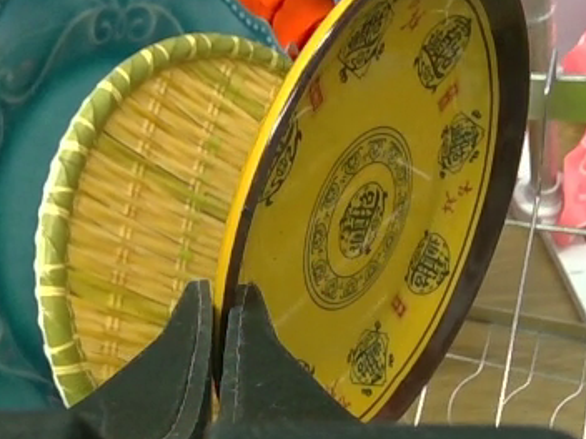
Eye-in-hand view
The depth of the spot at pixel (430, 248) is 23.6 centimeters.
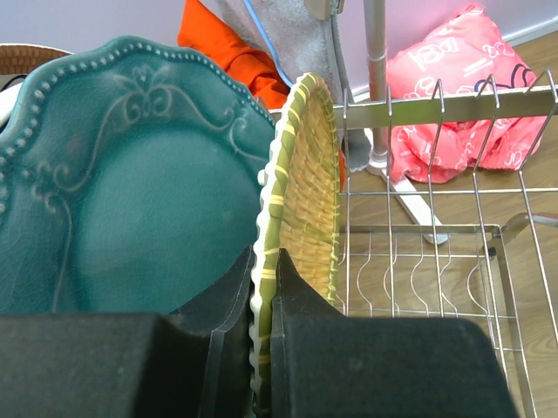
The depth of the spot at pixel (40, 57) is 15.8 centimeters.
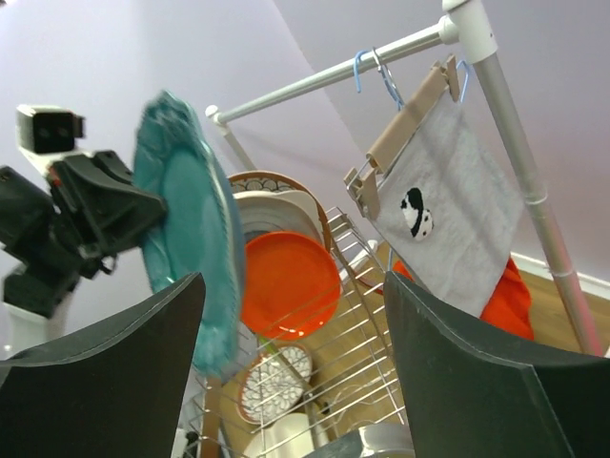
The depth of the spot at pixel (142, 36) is 77.6 centimeters.
